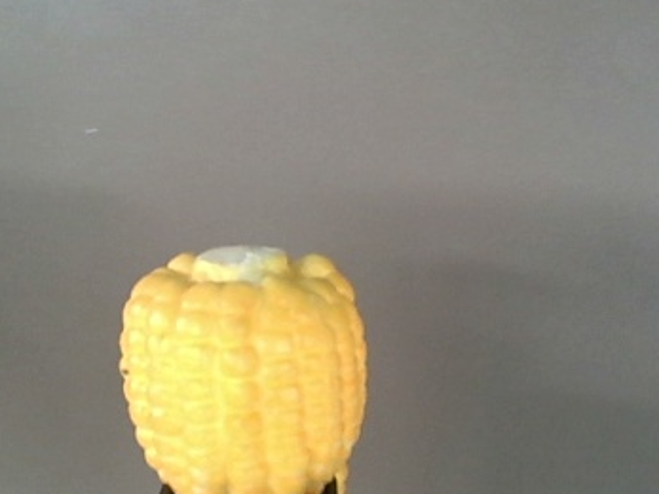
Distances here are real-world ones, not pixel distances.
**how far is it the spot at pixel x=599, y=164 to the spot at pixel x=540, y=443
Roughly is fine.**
5 inches.

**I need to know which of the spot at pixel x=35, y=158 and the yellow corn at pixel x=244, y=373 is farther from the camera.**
The spot at pixel x=35, y=158.

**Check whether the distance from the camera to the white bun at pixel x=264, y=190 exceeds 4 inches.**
No white bun visible.

